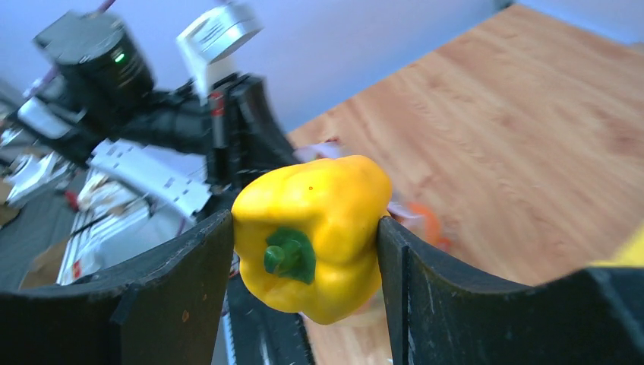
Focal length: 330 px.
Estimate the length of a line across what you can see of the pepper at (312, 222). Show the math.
Real size ≈ 7.0 cm
Edge pixels: (308, 162), (321, 323)
Size in pixels = √((321 - 308)² + (323 - 162)²) = 162 px
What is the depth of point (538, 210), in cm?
46.6
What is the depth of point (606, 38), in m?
0.596
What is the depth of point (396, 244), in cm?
10.7
